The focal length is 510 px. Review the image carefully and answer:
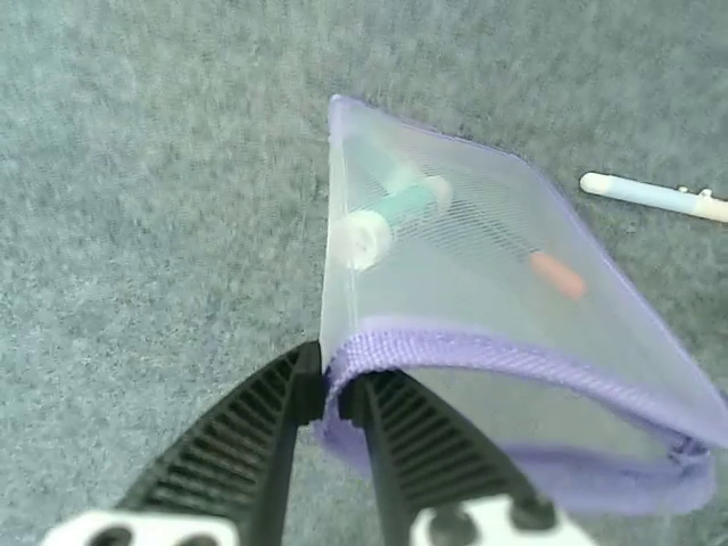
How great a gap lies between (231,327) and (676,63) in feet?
1.059

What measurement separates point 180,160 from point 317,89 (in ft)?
0.288

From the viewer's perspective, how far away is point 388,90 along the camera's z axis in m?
0.303

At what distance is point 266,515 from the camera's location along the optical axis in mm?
83

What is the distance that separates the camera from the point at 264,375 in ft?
0.383

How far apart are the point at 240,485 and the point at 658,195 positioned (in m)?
0.317

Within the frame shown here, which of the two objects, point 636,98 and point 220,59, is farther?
point 636,98

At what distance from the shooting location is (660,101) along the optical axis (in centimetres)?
32.7

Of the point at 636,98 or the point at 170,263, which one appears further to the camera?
the point at 636,98

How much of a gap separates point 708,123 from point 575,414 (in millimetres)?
208

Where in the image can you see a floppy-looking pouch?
(454, 261)

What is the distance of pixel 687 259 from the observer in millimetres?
323

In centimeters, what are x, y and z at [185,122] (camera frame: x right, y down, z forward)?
(-9.7, -8.4, 28.6)

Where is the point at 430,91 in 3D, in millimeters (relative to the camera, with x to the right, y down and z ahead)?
(41, -108, 306)

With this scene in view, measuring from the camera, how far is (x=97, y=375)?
272mm

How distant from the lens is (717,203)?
0.323m

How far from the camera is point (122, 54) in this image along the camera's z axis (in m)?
0.283

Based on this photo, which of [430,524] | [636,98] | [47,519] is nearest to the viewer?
[430,524]
